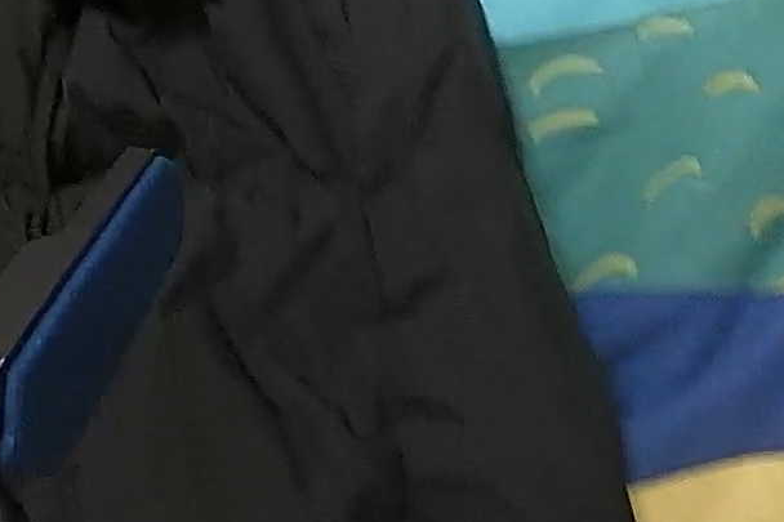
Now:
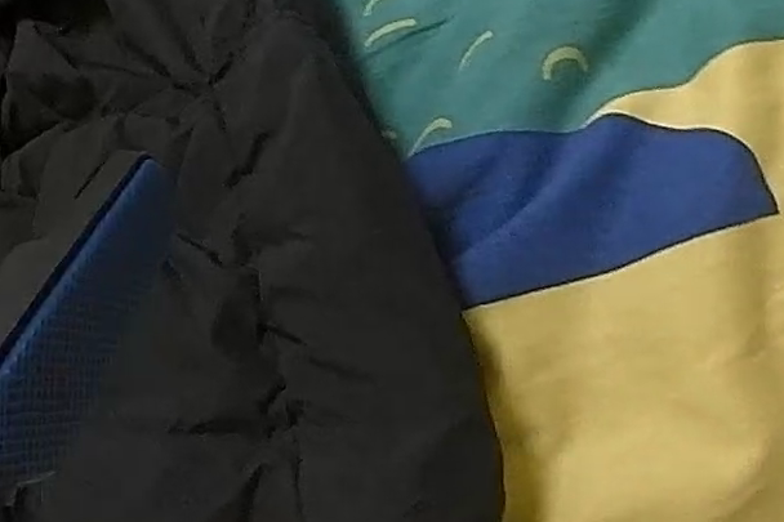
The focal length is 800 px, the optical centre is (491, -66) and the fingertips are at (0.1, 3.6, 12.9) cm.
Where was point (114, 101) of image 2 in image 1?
[206, 157]
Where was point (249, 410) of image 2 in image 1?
out of view
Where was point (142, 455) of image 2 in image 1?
out of view
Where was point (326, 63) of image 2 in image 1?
[490, 157]
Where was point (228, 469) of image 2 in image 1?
out of view
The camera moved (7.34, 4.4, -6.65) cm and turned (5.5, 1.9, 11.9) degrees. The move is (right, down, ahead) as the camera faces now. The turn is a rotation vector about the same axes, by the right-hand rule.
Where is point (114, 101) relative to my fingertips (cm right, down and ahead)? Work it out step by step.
Same point in image 1: (206, 157)
Lens distortion: large, but it mostly cancels out here
With the camera's turn undone = (206, 157) rotated by (-5.5, -1.9, -11.9) degrees = (228, 305)
Parallax in y = 305 - 101 = 204 px
Pixels from centre = 305 - (-66) = 371 px
Depth = (focal length * move down - pixels from centre * move ahead) / parallax = (800 * 4.4 - 371 * (-6.65)) / 204 = (3520 - (-2467.15)) / 204 = 5987.15 / 204 = 29.3 cm
Right of the camera ~ -15.2 cm
Down from the camera ~ 6.8 cm
From the fingertips = (right, down, depth) - fingertips = (-15.2, 6.8, 29.3) - (0.1, 3.6, 12.9) = (-15.3, 3.2, 16.4) cm
If I closed now, would that point be between the fingertips? no
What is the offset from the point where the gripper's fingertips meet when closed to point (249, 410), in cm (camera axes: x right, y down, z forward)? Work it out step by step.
Same point in image 1: out of view, so can't triangulate
Depth ~ 19.5 cm
Right of the camera ~ -7.0 cm
Down from the camera ~ 13.8 cm
From the fingertips = (right, down, depth) - fingertips = (-7.0, 13.8, 19.5) - (0.1, 3.6, 12.9) = (-7.1, 10.2, 6.6) cm
If I closed now, would that point be between the fingertips? no
